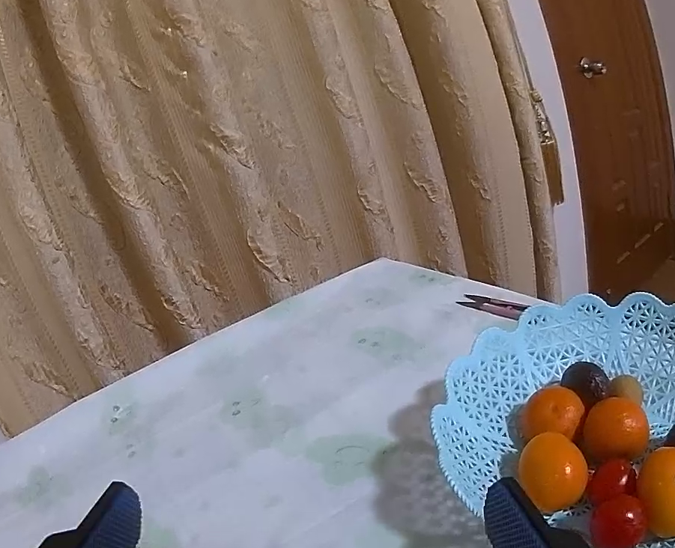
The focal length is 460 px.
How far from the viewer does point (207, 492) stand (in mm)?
288

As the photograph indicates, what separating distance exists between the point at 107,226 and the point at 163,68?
0.264m

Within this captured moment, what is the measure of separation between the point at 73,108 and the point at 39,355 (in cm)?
38.5

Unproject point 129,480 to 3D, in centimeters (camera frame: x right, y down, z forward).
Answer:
(-17.0, 16.3, 31.9)

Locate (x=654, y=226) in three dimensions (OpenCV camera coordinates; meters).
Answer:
(1.429, -0.283, 1.730)

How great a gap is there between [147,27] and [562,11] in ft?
4.198

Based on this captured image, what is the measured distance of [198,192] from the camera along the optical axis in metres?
0.709

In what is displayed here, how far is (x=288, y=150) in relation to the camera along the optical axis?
0.799m

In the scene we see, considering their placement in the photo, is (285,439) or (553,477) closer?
(553,477)

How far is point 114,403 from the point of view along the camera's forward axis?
0.426 meters

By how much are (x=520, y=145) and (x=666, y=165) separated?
1452mm

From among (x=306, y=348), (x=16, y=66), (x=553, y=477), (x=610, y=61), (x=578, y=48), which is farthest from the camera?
(x=610, y=61)

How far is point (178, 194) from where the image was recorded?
2.354 ft

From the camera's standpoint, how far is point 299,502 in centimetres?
26.0

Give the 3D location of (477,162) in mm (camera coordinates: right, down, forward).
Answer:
(281, -233, 886)

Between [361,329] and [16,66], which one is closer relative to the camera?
[361,329]

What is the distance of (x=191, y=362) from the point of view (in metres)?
0.470

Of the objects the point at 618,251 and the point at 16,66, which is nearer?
the point at 16,66

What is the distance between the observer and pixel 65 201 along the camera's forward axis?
0.618 metres

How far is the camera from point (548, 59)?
1186 mm

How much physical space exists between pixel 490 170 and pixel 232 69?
52.5 cm

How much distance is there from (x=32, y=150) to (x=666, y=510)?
793mm

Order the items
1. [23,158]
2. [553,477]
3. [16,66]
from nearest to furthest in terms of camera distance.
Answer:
[553,477] < [23,158] < [16,66]
